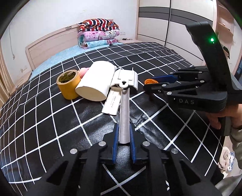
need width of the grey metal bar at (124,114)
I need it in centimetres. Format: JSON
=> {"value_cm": 1.5}
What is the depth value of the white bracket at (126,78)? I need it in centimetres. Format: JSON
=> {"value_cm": 17.2}
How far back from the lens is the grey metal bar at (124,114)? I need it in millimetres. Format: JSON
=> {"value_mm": 135}
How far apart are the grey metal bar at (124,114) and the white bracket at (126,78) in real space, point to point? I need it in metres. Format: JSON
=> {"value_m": 0.074}
